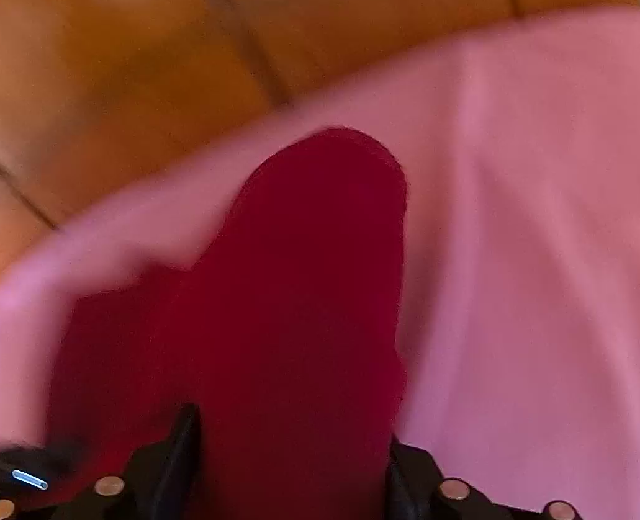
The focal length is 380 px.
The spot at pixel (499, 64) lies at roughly 12.7 inches from the camera.
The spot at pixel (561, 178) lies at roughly 7.8 inches from the camera.
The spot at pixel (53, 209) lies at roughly 17.9 inches from the camera.
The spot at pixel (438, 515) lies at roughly 2.6 inches from the camera.
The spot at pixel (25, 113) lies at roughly 14.3 inches from the camera.
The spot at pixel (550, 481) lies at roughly 4.2 inches from the camera.
